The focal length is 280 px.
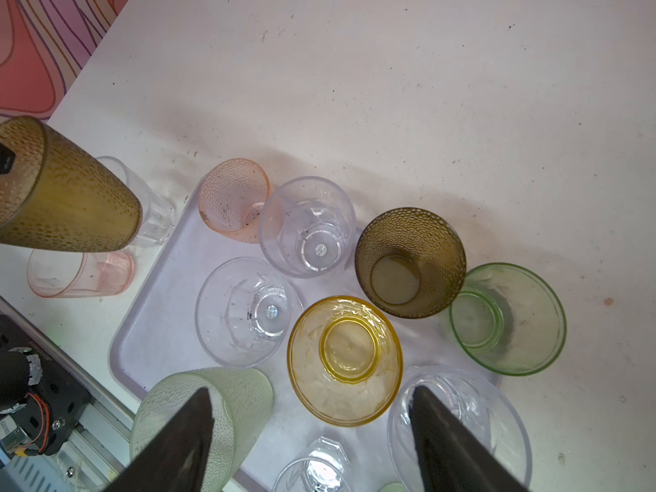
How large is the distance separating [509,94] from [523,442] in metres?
0.33

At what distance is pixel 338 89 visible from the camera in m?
0.37

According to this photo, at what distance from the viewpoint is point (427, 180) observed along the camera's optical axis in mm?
324

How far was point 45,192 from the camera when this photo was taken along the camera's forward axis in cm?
14.4

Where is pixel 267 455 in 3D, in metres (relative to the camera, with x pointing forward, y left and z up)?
(0.273, 0.061, -0.197)

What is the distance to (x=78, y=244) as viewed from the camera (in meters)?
0.17

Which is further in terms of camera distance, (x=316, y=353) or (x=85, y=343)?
(x=85, y=343)

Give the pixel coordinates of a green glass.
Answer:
[508,316]

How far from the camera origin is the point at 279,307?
1.001 feet

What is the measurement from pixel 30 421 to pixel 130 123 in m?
0.39

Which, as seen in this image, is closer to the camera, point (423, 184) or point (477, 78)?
point (423, 184)

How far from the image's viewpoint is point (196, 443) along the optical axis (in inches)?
3.06

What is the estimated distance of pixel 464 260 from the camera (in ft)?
0.66

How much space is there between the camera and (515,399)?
264 millimetres

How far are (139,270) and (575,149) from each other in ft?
1.72

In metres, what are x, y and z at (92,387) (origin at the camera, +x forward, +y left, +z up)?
(0.313, 0.286, -0.161)

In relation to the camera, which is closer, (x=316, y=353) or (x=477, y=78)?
(x=316, y=353)

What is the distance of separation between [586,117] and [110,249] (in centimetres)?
47.8
